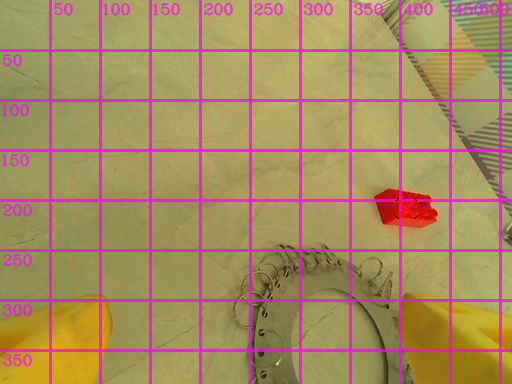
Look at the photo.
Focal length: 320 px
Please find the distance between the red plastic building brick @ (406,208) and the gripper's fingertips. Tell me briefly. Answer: The red plastic building brick @ (406,208) is 25.8 cm away.
